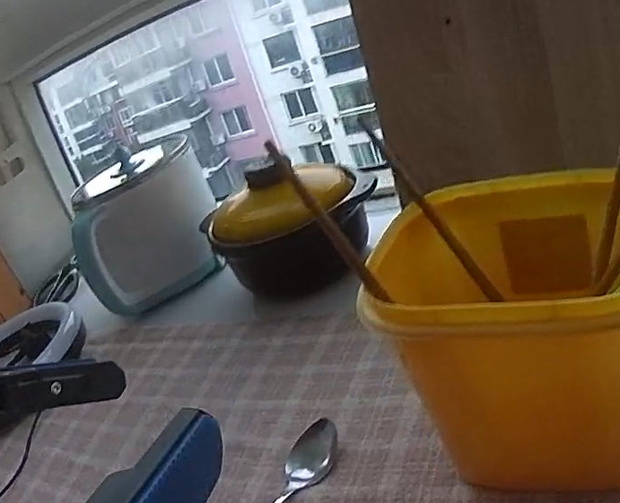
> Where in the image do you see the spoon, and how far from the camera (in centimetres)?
[311, 455], 34.8cm
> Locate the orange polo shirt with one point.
Not visible
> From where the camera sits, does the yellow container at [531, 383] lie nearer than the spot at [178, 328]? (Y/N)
Y
